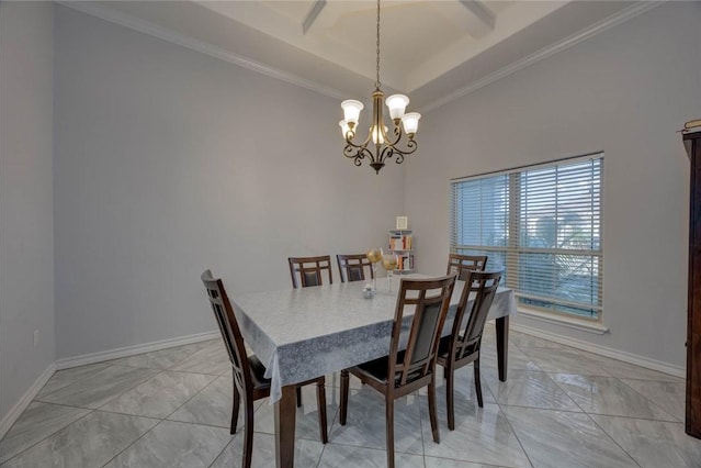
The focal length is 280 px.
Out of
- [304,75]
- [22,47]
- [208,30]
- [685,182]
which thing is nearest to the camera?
[22,47]

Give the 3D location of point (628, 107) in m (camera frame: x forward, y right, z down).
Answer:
(2.68, 2.61, -1.19)

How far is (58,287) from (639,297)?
5.23 m

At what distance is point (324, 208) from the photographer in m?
4.13

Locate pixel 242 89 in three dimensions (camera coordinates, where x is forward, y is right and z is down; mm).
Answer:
(3461, -1305, -1750)

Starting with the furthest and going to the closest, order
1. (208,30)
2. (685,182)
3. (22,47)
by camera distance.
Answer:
1. (208,30)
2. (685,182)
3. (22,47)

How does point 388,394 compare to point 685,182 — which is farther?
point 685,182

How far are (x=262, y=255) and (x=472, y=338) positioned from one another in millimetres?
2599

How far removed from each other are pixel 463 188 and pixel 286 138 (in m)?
2.62

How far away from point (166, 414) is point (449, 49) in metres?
4.71

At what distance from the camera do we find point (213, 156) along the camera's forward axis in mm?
3251

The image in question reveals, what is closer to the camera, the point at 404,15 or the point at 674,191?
the point at 674,191

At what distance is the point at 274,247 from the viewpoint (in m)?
3.69

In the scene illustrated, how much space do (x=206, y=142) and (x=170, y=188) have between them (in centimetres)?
65

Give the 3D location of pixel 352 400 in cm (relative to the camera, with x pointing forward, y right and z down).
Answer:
(211, 2, 123)

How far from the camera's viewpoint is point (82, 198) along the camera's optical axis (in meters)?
2.61

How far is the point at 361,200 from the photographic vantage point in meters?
4.52

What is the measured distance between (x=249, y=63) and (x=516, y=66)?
325cm

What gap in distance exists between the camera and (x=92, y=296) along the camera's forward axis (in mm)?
2647

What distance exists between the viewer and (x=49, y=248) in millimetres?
2421

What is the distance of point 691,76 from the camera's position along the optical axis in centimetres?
235

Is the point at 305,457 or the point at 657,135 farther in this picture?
the point at 657,135

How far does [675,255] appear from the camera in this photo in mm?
2436
